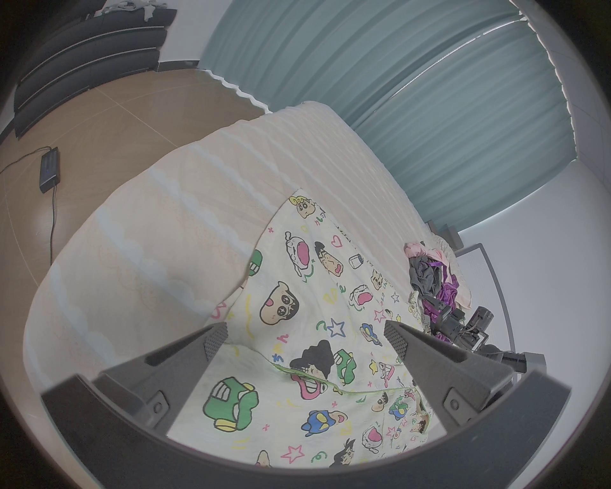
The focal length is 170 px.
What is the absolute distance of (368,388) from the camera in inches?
6.64

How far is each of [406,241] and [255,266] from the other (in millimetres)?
617

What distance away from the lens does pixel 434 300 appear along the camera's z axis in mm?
420

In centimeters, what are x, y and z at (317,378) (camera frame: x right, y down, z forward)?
(1.3, 14.0, 14.2)

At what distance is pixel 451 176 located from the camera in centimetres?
119.6

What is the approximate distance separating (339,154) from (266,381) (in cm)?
60.6

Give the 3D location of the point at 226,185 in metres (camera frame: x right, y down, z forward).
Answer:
(-0.101, -0.075, 0.193)

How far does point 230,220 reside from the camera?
17.7 cm

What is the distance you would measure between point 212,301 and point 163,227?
85 millimetres

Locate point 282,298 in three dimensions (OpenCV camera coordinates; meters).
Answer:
(-0.023, 0.056, 0.163)

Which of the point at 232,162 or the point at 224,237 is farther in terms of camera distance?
the point at 232,162

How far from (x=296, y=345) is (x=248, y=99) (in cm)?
186.8

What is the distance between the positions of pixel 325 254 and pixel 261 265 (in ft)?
0.37

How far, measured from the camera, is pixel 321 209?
0.924 ft

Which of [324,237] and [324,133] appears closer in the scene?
[324,237]

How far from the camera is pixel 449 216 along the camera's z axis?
1.54 m

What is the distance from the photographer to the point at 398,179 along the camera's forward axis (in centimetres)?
141.3

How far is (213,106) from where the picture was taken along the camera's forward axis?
2.796 ft

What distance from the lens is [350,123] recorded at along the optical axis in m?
1.17

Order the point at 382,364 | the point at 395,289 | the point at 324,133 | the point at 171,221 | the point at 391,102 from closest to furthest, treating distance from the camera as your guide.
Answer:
the point at 171,221 → the point at 382,364 → the point at 395,289 → the point at 324,133 → the point at 391,102

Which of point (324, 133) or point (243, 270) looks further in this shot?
point (324, 133)

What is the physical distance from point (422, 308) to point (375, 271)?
29.9 cm

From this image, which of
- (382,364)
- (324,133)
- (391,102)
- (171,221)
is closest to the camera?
(171,221)
